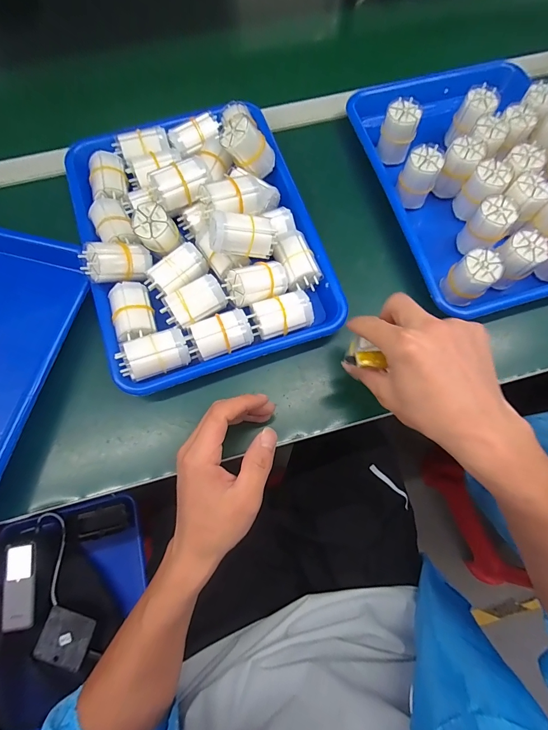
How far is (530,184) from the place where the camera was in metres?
0.356

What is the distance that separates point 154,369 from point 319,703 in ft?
1.080

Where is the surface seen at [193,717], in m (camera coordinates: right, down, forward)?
(-0.079, 0.345, 0.337)

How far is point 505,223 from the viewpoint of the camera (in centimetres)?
34.5

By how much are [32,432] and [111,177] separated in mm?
288

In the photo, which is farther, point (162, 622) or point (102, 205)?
point (102, 205)

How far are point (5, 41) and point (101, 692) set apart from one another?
1.535 m

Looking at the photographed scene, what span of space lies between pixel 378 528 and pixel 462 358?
271 mm

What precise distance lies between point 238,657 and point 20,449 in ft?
1.013

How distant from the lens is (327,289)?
37.1cm

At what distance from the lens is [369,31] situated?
71.5 centimetres

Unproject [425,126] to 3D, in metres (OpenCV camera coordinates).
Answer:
(0.217, -0.342, 0.494)

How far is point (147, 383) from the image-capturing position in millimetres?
336

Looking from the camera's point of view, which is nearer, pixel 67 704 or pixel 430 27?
pixel 67 704

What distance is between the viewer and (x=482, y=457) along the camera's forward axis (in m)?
0.236

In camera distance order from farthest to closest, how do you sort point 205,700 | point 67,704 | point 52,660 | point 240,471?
point 52,660 > point 205,700 > point 67,704 > point 240,471

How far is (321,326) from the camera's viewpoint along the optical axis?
1.159ft

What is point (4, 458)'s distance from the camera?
0.318m

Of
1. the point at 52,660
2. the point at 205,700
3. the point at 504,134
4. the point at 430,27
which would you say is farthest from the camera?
the point at 430,27

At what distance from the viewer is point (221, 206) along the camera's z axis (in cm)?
33.9

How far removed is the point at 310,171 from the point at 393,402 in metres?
0.331

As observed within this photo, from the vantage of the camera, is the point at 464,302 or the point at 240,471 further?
the point at 464,302

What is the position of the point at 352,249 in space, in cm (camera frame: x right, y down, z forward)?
(9.3, -13.7, 41.1)
